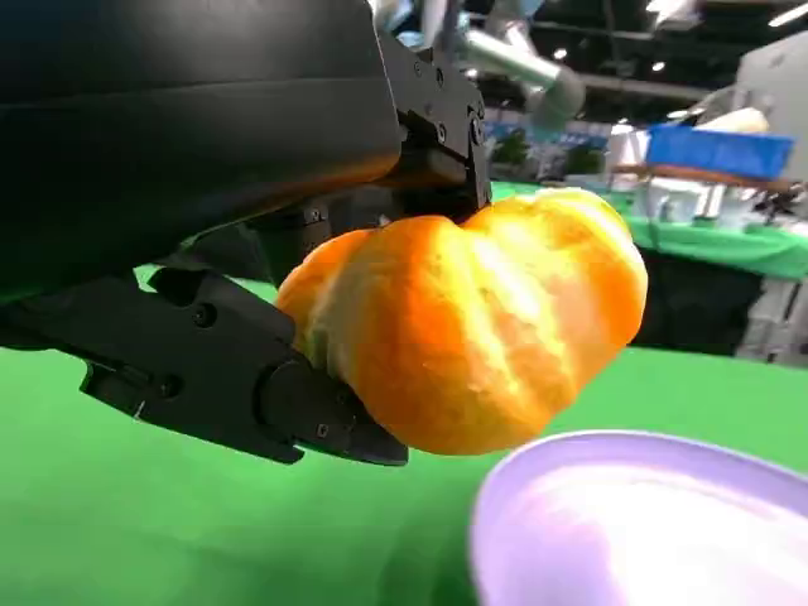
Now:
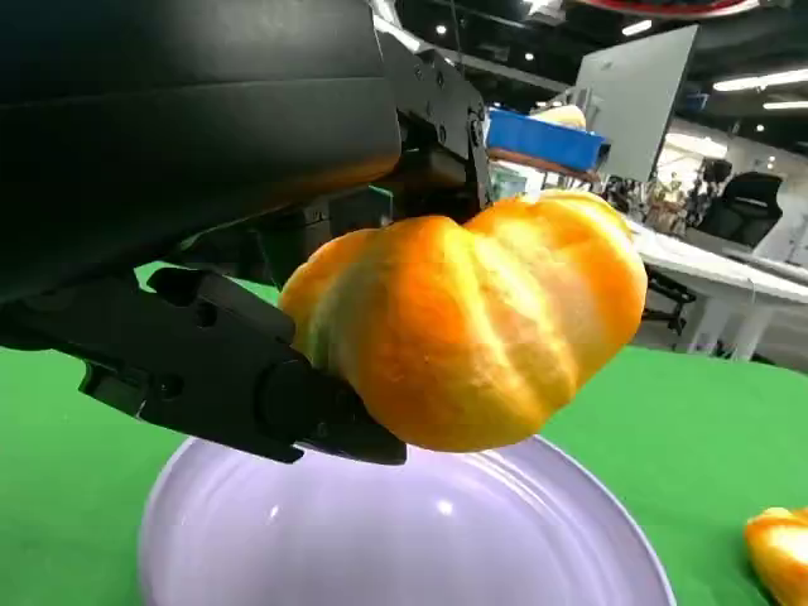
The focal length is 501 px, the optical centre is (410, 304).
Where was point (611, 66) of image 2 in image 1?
[782, 62]
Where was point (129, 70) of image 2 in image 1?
on the gripper
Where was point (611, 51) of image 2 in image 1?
[781, 43]
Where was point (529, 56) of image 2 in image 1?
[658, 66]
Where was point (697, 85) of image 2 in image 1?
out of view
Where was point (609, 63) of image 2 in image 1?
[778, 60]
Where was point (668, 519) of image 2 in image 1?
out of view
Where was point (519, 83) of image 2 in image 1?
[648, 95]
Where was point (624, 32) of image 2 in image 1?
[772, 24]
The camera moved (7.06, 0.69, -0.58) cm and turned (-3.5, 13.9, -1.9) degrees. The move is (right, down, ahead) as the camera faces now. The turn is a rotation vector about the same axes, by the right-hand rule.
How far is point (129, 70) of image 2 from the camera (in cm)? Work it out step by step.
Same point in image 1: it moves with the camera, so can't triangulate
Depth by eye ≈ 5.5 cm
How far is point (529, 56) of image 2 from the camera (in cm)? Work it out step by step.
Same point in image 1: (658, 66)
Lens distortion: small
With the camera's turn undone = (658, 66) rotated by (3.5, -13.9, 1.9) degrees = (533, 56)
Shift in x = 533 − 529 = 4 px, too small to triangulate
Depth by eye ≈ 541.7 cm
